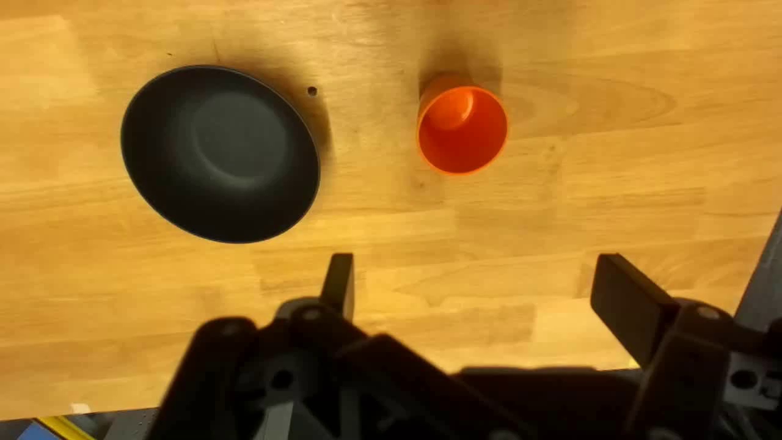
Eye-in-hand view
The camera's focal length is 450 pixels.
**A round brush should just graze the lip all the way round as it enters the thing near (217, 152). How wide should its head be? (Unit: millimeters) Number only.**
153

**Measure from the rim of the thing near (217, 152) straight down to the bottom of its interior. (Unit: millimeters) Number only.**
59

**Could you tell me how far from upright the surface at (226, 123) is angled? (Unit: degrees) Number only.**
89

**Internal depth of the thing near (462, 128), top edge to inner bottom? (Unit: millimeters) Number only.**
78

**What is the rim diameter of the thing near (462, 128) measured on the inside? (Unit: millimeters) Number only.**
71

